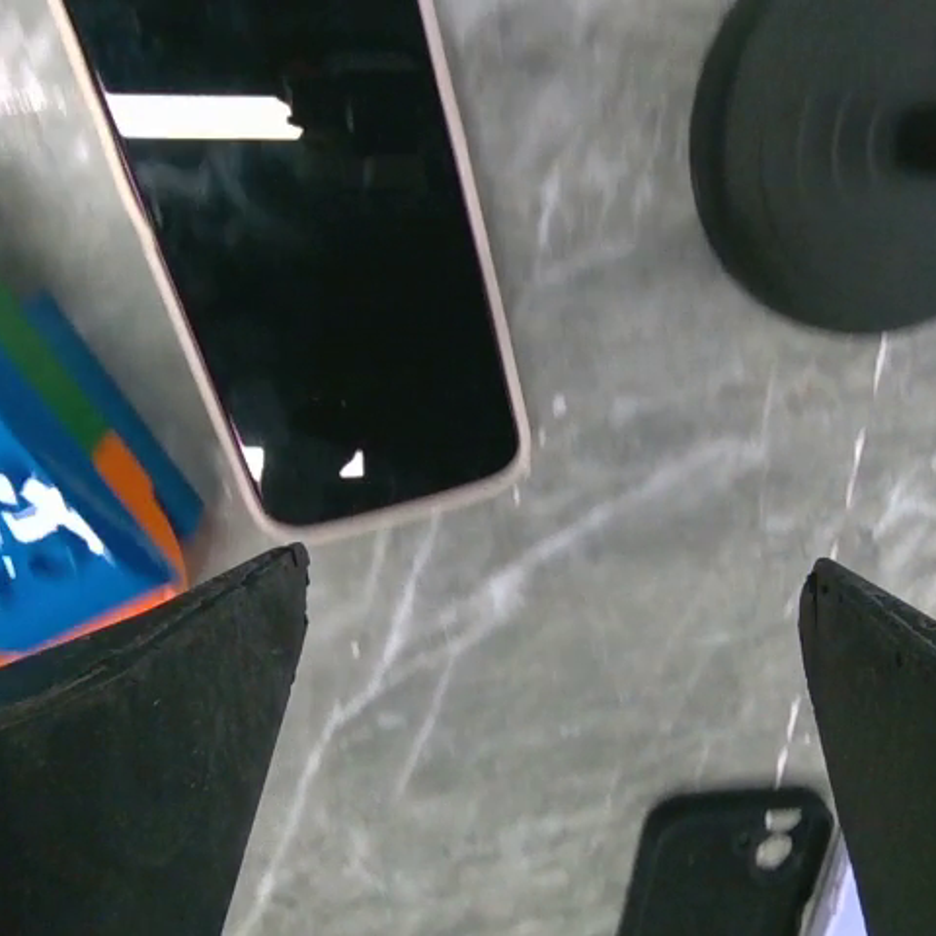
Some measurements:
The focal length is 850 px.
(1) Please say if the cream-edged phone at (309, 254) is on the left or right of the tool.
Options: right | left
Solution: left
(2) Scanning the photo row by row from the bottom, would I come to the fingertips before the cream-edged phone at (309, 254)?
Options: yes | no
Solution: yes
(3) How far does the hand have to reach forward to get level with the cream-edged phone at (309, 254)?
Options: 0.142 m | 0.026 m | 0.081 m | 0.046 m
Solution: 0.081 m
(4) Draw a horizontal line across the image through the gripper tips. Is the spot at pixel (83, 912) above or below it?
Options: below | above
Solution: below
